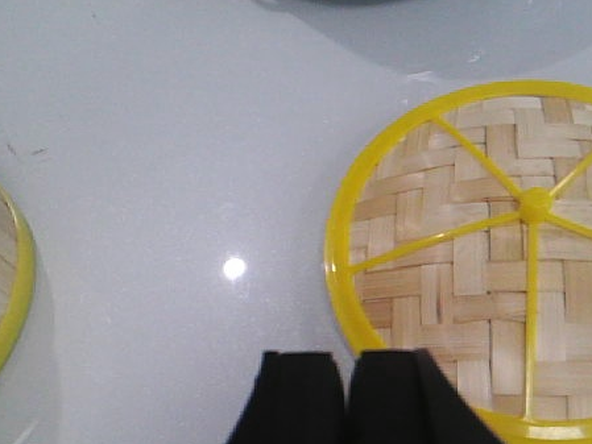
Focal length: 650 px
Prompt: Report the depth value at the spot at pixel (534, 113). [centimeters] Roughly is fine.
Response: 37

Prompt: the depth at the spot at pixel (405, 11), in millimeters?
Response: 470

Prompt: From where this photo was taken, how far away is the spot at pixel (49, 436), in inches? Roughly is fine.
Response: 14

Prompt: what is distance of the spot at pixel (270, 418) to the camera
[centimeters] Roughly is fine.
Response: 9

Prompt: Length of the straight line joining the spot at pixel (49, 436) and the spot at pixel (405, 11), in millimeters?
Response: 357

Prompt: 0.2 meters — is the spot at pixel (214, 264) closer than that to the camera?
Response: No.

